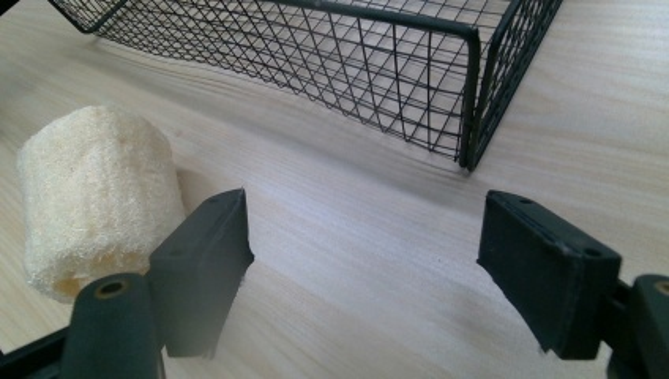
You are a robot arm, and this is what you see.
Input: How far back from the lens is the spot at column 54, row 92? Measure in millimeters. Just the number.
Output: 295
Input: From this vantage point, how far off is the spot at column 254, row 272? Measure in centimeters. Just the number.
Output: 16.3
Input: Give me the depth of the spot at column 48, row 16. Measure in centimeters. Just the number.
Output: 37.7
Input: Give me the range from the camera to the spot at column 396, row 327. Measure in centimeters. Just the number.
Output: 13.6
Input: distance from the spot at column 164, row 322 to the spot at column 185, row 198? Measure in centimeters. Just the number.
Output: 14.1
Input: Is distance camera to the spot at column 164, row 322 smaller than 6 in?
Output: yes
